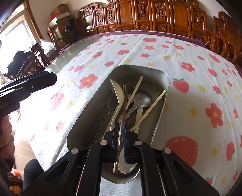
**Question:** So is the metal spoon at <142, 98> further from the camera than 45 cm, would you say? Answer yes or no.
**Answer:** no

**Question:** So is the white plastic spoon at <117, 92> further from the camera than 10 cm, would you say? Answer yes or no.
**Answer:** yes

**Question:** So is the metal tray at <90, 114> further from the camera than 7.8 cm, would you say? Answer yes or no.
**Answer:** yes

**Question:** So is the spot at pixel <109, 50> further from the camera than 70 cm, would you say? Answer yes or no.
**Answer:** no

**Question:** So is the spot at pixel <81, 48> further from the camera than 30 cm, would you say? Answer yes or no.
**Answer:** yes

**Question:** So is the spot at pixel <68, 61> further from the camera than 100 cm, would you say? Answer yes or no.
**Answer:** no

